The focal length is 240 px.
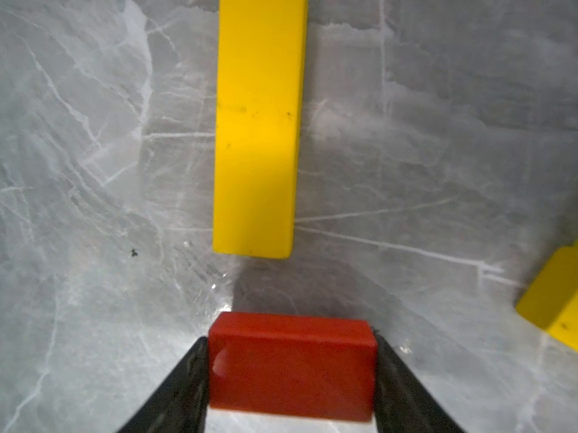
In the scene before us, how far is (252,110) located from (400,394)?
9.2 cm

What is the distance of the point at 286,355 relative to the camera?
8.4 cm

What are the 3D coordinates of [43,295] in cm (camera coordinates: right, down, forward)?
(-12.1, 3.6, 11.5)

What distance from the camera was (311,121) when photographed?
0.097 metres

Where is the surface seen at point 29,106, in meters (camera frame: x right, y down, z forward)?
(-0.117, -0.046, 0.104)

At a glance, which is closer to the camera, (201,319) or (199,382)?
(199,382)

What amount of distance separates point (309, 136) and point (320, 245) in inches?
1.65

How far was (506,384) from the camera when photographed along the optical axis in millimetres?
106

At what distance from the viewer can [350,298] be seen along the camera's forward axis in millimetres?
105

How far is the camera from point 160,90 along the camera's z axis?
0.099 m

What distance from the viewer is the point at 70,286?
113mm

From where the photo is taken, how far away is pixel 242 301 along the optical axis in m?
0.108

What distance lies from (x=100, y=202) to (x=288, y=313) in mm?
97

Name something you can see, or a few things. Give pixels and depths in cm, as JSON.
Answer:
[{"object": "grey bench", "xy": [38, 188], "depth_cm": 10.8}, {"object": "yellow block", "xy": [255, 131], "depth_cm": 8.5}, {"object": "red block", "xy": [291, 371], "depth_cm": 8.5}]

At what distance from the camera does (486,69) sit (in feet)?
0.301

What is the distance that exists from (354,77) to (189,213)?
8.5cm
